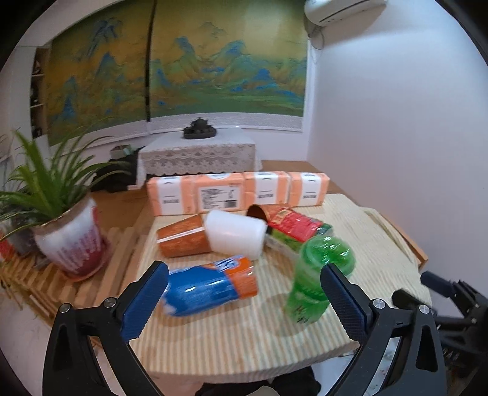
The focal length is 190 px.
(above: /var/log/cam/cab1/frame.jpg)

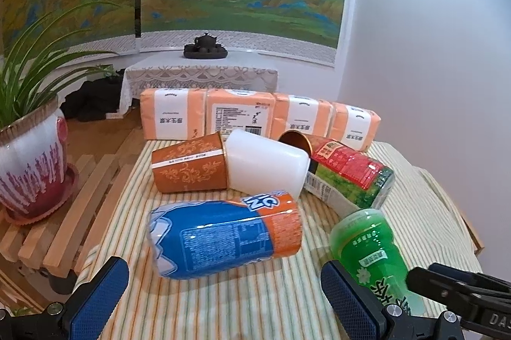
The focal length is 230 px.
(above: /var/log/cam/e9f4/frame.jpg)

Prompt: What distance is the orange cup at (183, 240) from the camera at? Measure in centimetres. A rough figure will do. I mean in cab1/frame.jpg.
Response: 29 cm

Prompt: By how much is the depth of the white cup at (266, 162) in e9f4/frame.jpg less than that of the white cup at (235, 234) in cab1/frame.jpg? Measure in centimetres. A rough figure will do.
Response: 4 cm

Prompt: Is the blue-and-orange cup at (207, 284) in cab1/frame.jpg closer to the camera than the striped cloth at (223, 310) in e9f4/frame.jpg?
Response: No

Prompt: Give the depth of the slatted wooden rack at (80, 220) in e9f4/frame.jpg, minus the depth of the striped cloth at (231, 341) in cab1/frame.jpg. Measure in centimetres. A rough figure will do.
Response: 8 cm

